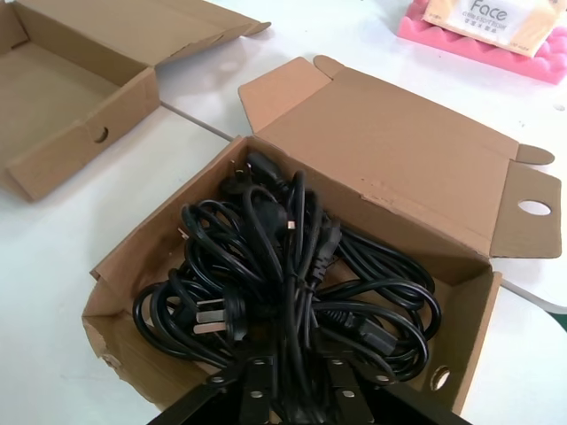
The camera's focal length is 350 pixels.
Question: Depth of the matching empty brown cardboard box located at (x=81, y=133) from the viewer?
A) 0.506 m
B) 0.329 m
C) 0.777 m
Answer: B

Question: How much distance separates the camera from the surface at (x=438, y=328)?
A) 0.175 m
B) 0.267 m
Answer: B

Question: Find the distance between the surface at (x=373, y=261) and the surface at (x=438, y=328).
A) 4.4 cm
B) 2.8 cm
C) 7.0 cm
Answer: C

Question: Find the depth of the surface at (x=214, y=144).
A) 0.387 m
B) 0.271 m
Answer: A

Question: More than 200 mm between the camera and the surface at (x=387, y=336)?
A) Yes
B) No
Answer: A

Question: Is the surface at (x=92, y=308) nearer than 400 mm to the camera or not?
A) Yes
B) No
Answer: A

